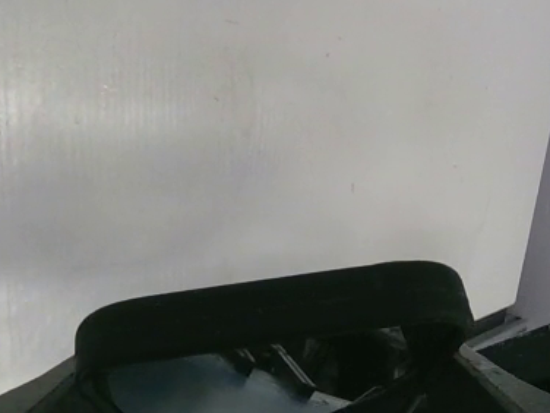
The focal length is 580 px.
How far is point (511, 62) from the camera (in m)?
0.59
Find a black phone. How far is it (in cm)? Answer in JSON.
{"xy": [202, 375], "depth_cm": 11.2}
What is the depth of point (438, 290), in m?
0.10
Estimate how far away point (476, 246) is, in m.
0.65
